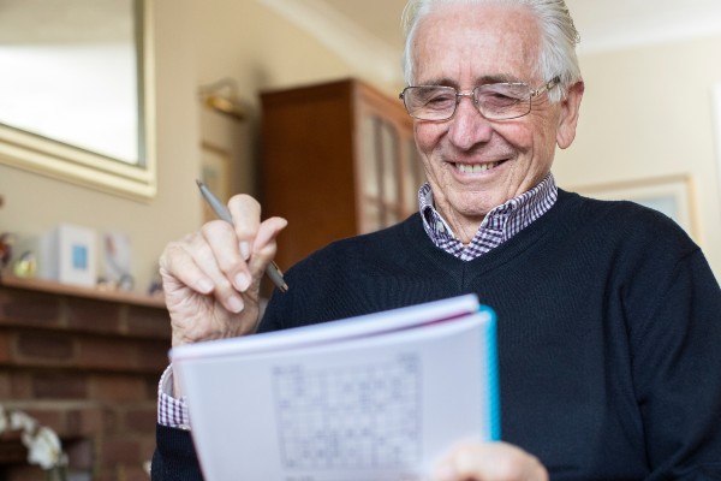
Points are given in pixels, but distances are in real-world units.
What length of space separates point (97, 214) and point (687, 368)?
2.31 metres

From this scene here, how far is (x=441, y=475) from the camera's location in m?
0.78

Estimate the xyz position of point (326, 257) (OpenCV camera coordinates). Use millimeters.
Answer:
(-45, 23, 1427)

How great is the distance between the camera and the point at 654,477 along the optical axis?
1.06 meters

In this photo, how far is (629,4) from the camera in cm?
517

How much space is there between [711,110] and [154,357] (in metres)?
3.26

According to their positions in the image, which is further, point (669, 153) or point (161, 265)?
point (669, 153)

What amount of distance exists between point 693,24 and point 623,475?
4.70 meters

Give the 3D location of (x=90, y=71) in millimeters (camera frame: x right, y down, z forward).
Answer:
(-777, -486, 3154)

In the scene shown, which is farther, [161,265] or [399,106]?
[399,106]

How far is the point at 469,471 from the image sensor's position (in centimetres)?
77

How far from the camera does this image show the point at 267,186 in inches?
178

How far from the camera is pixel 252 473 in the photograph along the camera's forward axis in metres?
0.84

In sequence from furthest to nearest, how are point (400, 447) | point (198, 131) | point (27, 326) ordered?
point (198, 131)
point (27, 326)
point (400, 447)

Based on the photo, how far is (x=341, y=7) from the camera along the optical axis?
5059 mm

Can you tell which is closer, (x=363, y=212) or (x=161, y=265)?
(x=161, y=265)

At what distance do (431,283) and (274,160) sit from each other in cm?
323

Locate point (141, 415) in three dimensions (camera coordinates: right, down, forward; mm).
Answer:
(-654, 521, 3266)

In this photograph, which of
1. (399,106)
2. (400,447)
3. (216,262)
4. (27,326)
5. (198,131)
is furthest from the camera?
(399,106)

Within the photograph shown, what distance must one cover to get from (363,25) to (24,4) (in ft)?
8.59

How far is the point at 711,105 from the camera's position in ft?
17.5

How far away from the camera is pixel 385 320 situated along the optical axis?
2.48 ft

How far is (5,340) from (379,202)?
2149 millimetres
